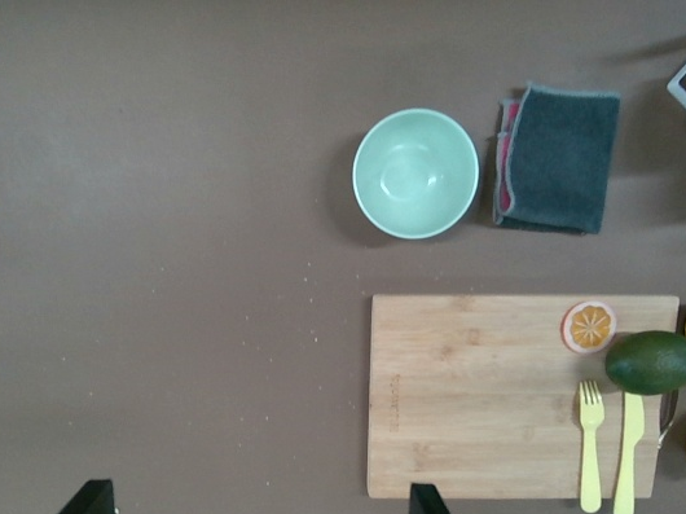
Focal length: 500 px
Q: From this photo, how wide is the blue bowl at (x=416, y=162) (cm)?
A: Approx. 12.0 centimetres
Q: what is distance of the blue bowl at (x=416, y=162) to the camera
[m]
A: Approx. 0.511 metres
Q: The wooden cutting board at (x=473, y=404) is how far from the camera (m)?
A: Approx. 0.561 metres
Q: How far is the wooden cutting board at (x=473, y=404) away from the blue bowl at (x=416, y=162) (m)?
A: Approx. 0.272 metres
